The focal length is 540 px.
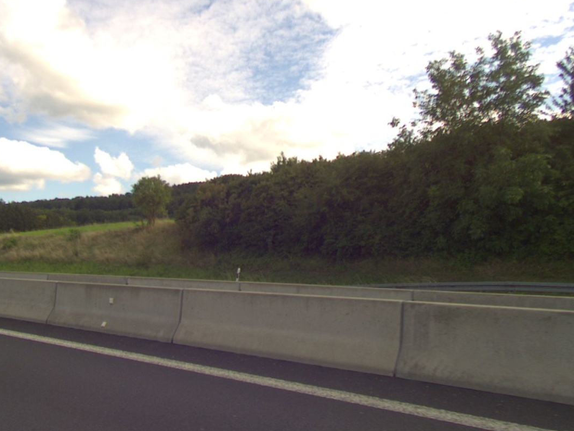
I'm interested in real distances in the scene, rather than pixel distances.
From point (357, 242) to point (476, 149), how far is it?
23.0ft

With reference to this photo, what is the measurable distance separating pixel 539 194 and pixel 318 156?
1431cm

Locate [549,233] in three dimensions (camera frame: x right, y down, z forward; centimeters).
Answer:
(1077, 78, 2413)

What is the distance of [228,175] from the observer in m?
38.3

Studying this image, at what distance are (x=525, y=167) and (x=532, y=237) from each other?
4.04m

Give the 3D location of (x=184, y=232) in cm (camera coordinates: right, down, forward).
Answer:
(-680, 109, 3507)

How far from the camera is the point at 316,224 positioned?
2948 centimetres

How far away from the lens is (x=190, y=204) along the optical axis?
37.4 metres

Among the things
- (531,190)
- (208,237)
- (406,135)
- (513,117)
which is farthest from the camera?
(208,237)

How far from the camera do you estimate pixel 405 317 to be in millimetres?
6274

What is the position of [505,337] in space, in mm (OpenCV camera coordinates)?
(2161, 1195, 5708)

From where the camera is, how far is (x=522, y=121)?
2395 centimetres

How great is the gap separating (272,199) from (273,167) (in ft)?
20.9

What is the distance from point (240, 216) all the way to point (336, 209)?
22.6 feet

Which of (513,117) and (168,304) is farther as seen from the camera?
(513,117)

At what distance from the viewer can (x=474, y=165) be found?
24.2 metres

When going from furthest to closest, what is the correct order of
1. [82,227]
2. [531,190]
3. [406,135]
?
[82,227] → [406,135] → [531,190]

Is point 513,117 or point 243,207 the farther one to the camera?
point 243,207

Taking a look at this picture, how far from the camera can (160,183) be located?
42.7 m

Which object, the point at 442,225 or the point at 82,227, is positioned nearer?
the point at 442,225

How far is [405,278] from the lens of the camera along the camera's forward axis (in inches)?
1034

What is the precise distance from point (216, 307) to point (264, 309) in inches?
34.1

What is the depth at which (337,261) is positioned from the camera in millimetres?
29167
